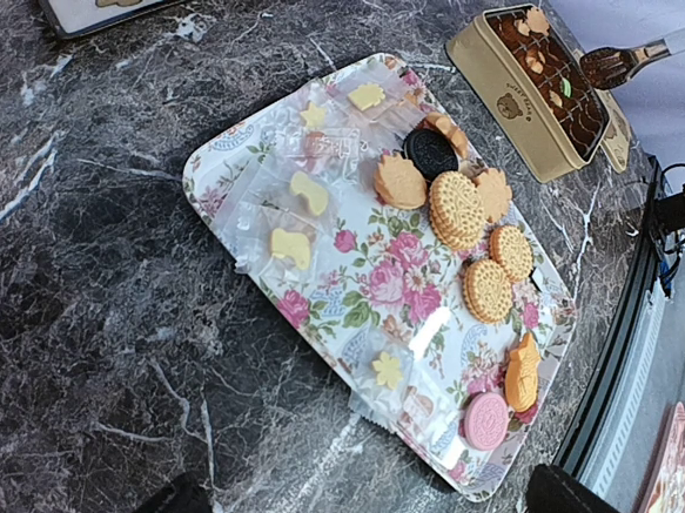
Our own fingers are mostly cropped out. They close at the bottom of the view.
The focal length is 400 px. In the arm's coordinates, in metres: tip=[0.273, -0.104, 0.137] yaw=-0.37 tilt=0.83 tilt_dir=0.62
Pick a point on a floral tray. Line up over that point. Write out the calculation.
Floral tray: pixel (390, 275)
Going straight down, the gripper lands at: (247, 438)
Error right in the picture ≈ 0.088 m
Error up in the picture ≈ 0.099 m
Picture right, in the arm's axes = (cos(yaw), sin(yaw)) = (cos(-0.37), sin(-0.37)) = (0.932, -0.362)
Picture up, in the arm's axes = (-sin(yaw), cos(yaw)) = (0.362, 0.932)
Move = error right × picture right + error up × picture up = 0.088 × (0.932, -0.362) + 0.099 × (0.362, 0.932) = (0.118, 0.060) m
New position = tip + move = (0.273, -0.104) + (0.118, 0.060) = (0.391, -0.044) m
Length of the move = √(0.118² + 0.060²) = 0.132 m
Lined up to begin with (within 0.02 m)? 0.132 ≥ 0.02, so no
